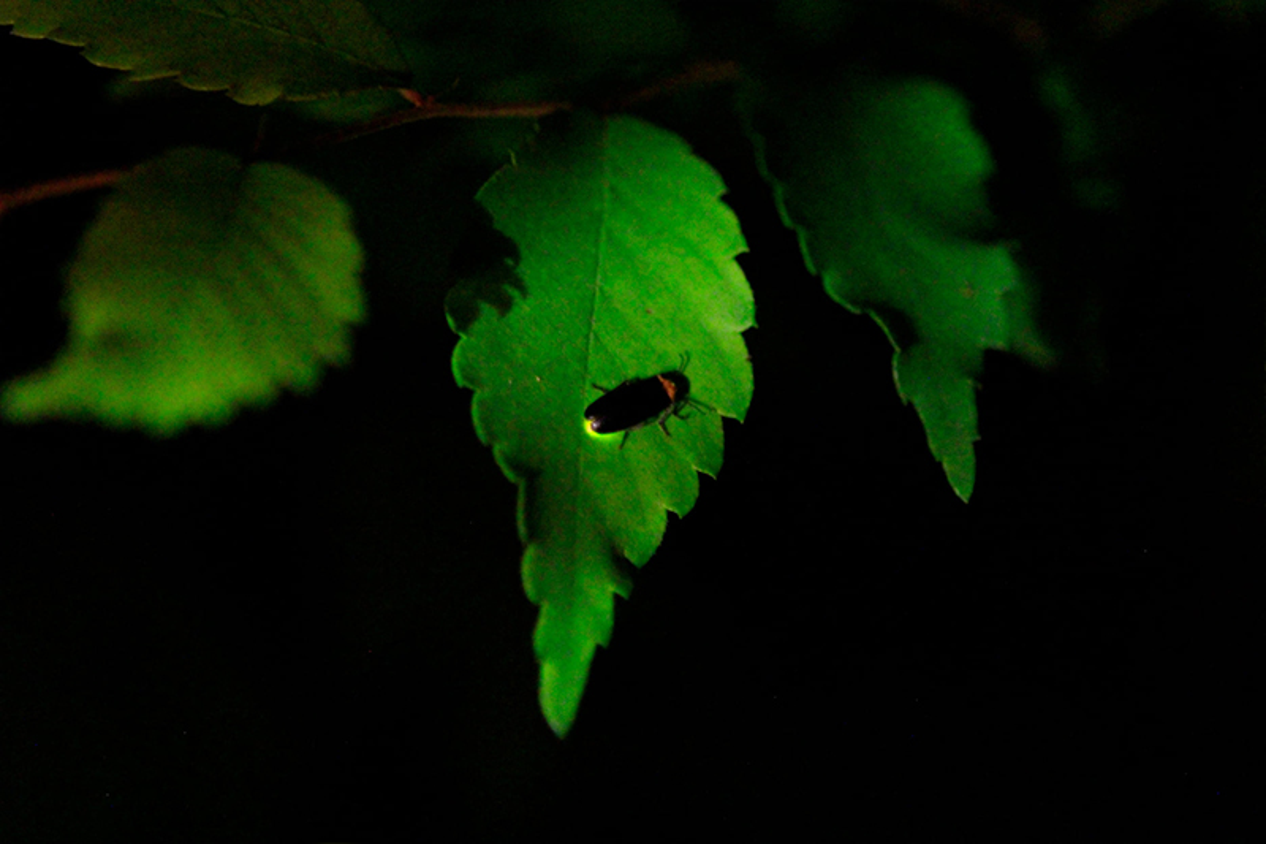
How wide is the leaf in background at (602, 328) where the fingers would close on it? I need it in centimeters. Somewhere near 2.7 cm.
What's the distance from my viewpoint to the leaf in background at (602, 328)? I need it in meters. Close to 0.109 m.
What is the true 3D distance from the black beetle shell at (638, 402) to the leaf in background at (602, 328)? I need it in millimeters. Looks like 8 mm.
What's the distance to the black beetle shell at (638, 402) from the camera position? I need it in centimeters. The depth is 10.8 cm.
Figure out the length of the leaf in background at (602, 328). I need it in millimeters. close to 56 mm
